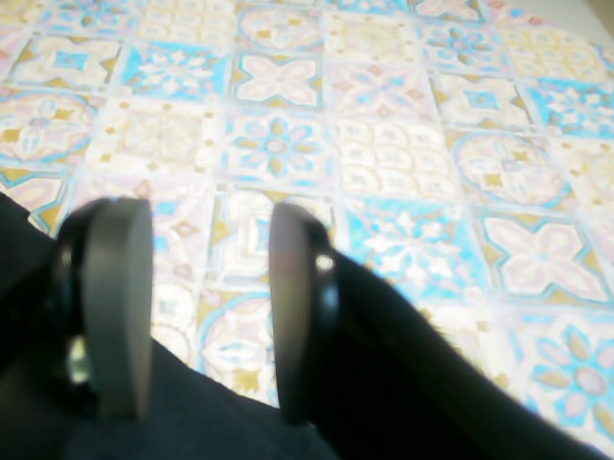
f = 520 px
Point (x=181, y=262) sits 30.2 cm from the camera.
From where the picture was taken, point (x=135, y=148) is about 35.5 cm away.
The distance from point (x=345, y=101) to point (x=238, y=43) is 11.3 cm.
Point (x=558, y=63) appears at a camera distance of 56.0 cm.
